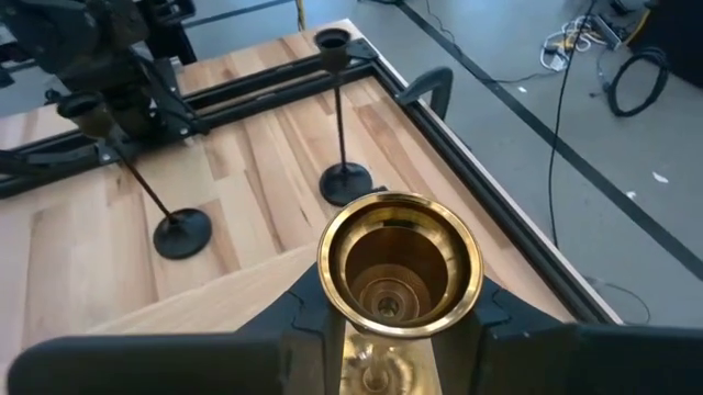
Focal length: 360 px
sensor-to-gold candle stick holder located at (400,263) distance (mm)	96
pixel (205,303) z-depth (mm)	237
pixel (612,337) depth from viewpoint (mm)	36
